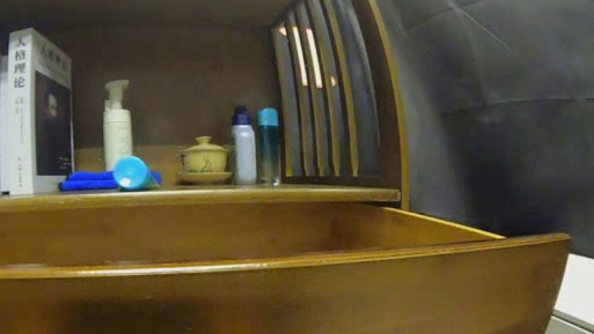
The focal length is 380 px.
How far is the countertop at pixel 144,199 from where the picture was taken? 31.0 cm, roughly.
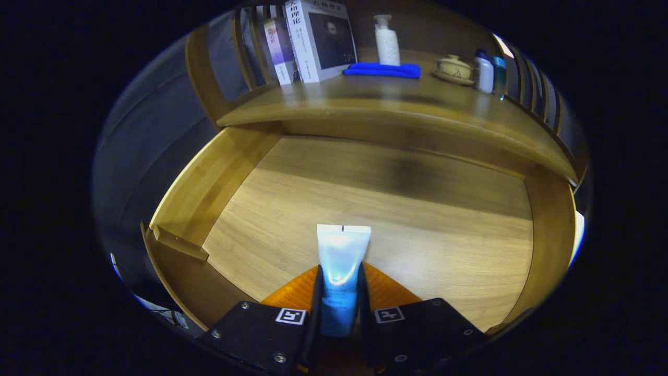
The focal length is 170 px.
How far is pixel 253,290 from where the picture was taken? 14.8 cm, roughly.
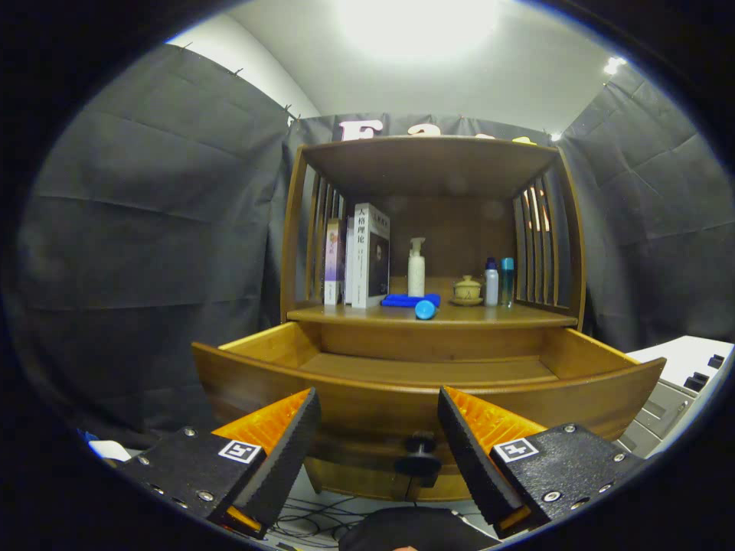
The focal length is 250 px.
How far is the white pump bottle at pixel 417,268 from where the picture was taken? 63.0 cm, roughly.
